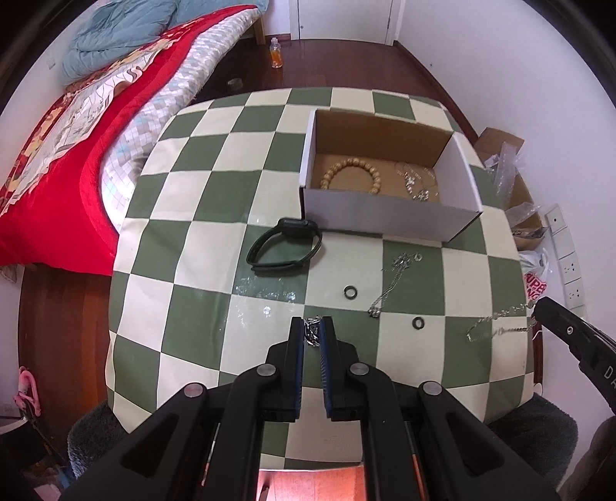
pixel [293, 228] depth (from camera)	9.0 inches
pixel [293, 228]–pixel [433, 290] distance	6.5 inches
farther from camera (pixel [338, 111] vs pixel [293, 370])	pixel [338, 111]
depth of pixel [433, 290]	9.2 inches
pixel [217, 222] z distance from camera	10.4 inches
pixel [356, 329] z distance from camera	8.7 inches
